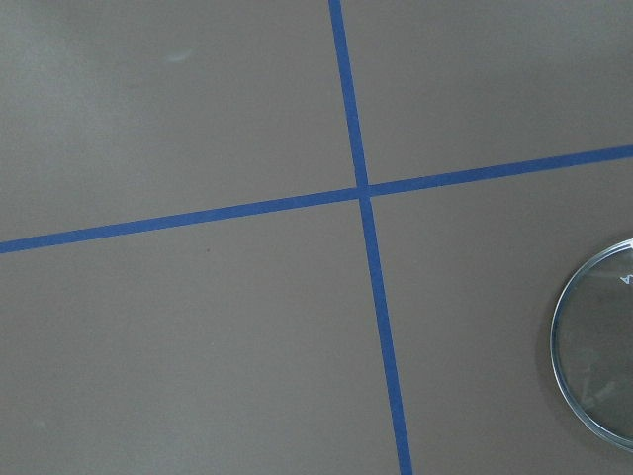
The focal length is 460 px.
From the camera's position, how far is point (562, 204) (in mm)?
378

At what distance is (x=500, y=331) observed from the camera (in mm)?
378

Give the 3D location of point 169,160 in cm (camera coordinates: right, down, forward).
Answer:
(-12.9, -6.9, 40.2)

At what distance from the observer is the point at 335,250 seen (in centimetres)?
38.9

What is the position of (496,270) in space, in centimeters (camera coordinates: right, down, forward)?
(14.8, 2.6, 38.0)

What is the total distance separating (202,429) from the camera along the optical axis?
390mm

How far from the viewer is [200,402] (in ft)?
1.285

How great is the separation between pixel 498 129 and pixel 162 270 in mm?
310

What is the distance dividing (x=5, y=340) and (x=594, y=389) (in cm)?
50.3

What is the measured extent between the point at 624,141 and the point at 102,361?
479 millimetres

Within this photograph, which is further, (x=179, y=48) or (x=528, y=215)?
(x=179, y=48)

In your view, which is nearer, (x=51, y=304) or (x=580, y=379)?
(x=580, y=379)

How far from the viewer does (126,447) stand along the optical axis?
394 mm

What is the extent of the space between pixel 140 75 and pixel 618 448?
1.673 ft

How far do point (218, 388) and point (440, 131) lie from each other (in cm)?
28.8

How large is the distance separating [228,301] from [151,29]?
0.251 metres

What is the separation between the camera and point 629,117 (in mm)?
377

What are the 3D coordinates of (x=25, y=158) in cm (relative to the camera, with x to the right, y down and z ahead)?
(-26.2, -7.3, 41.1)

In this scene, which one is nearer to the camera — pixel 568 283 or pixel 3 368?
pixel 568 283

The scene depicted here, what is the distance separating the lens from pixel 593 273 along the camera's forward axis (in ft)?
1.226

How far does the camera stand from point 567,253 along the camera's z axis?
376 millimetres
